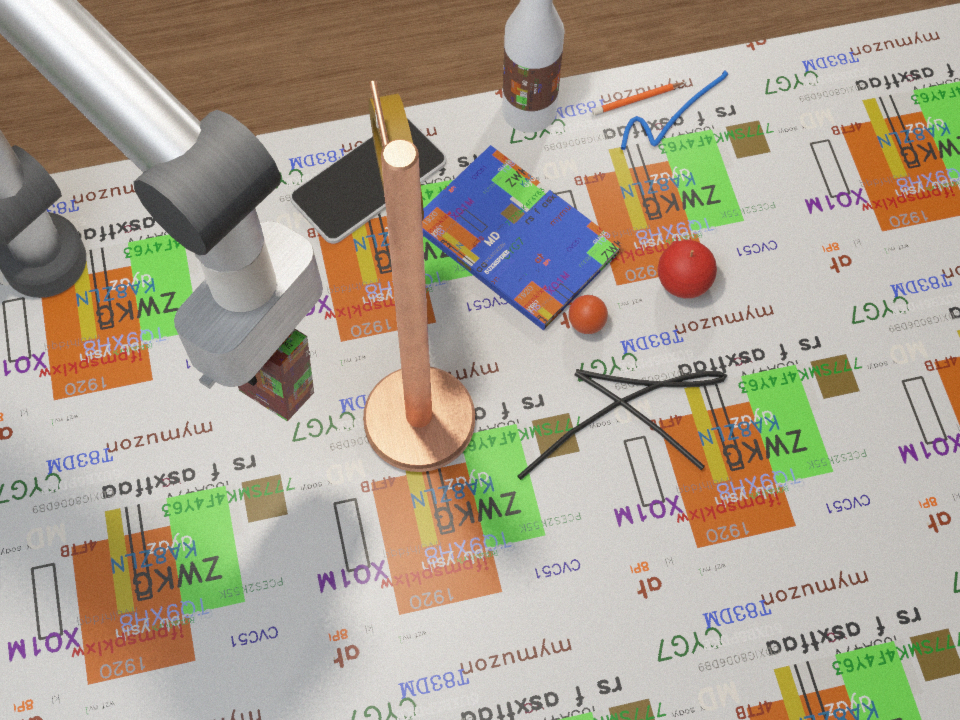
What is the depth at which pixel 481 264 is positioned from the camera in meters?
1.51

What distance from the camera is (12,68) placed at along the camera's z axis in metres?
2.37

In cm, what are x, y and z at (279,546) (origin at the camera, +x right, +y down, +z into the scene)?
(-19.0, 17.7, 139.4)

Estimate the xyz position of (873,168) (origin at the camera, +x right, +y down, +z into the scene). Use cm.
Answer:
(42.3, -20.6, 157.9)

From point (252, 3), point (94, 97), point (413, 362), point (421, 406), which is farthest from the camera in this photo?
point (252, 3)

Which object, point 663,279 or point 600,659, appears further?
point 663,279

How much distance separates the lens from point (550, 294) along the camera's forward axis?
1.50 metres

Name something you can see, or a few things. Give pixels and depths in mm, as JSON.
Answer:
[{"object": "book", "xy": [517, 237], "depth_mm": 1523}]

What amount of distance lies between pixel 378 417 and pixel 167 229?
1.613 feet

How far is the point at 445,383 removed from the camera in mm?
1452

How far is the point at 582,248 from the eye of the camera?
4.980 ft

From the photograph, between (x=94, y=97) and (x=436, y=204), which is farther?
(x=436, y=204)

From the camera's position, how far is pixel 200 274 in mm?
1517

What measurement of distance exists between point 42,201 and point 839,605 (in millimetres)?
842

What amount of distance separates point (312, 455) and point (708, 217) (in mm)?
487

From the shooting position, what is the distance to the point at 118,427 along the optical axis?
1444 mm

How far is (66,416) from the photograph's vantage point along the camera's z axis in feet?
4.75

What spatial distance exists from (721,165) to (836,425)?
315mm
